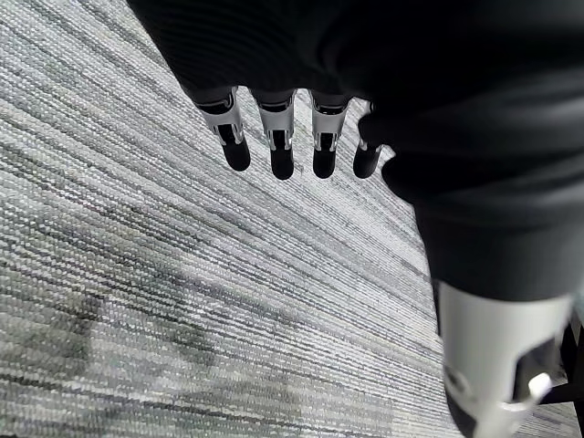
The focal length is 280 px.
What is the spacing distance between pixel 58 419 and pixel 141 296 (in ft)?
0.28

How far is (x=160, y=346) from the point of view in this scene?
22.0 cm

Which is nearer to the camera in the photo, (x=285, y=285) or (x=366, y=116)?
(x=366, y=116)

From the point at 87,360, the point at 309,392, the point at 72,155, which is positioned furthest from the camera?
the point at 309,392

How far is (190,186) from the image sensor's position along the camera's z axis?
27.7cm

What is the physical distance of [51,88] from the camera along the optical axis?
220 millimetres

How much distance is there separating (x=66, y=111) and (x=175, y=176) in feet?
0.30

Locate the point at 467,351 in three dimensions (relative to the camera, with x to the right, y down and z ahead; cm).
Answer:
(4.3, 2.9, 7.2)

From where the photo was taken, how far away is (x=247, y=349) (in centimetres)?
26.7

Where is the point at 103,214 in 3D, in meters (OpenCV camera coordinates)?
(-0.149, -0.016, 0.220)

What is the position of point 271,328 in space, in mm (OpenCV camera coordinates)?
(-27, 96, 291)

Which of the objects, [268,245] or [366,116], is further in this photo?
[268,245]

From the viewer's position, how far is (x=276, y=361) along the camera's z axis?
0.934 feet

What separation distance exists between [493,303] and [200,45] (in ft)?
0.31

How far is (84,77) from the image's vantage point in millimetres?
240

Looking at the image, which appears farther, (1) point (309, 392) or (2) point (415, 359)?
(2) point (415, 359)

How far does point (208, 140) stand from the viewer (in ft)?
1.01

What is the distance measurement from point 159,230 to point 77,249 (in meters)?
0.06

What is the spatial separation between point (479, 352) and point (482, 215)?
3.7cm

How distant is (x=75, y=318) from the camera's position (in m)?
0.19

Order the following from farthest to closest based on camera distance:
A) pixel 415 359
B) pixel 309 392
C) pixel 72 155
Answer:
pixel 415 359, pixel 309 392, pixel 72 155

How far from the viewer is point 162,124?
277 millimetres

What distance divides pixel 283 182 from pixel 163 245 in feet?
0.58
